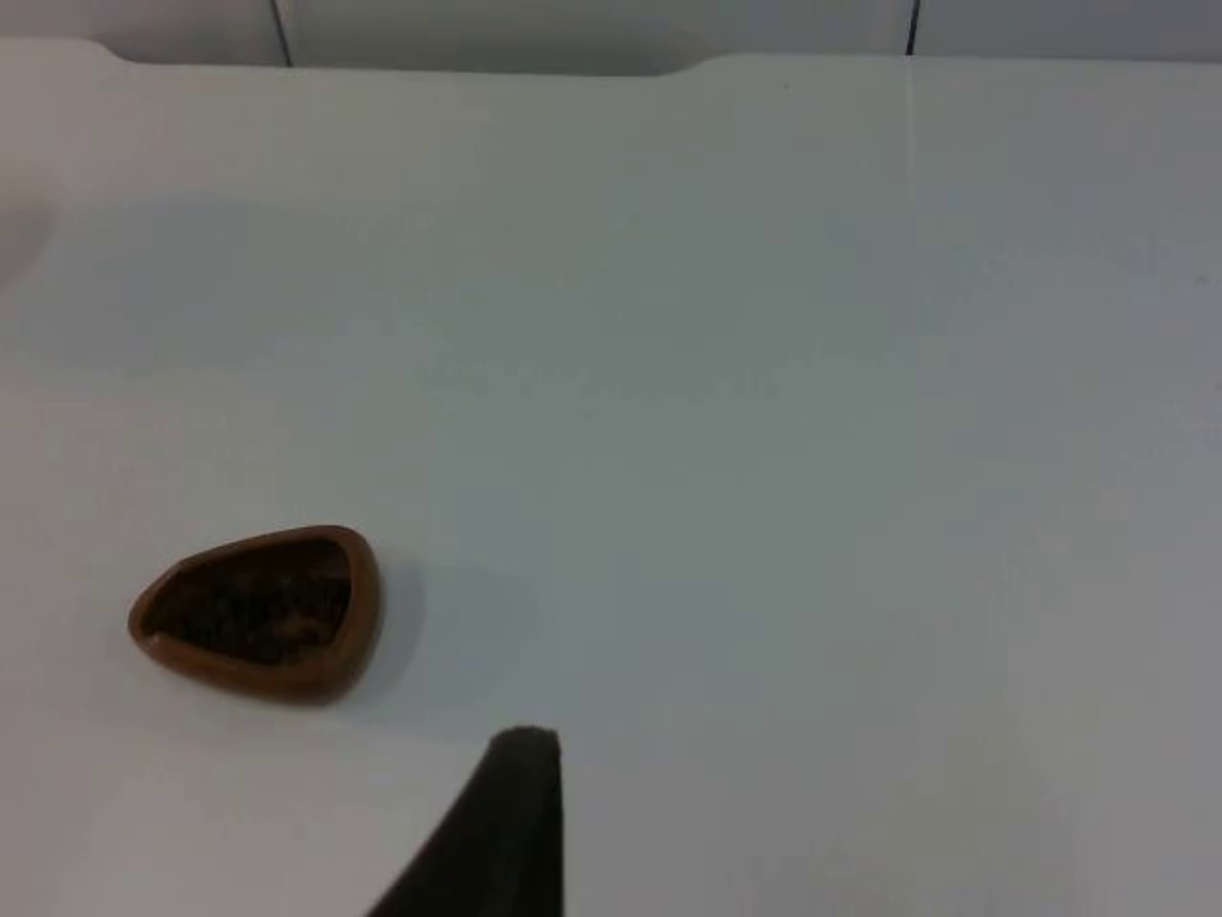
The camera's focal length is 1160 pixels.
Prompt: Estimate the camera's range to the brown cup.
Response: Its depth is about 47 cm.

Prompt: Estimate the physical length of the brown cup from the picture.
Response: Estimated 10 cm.

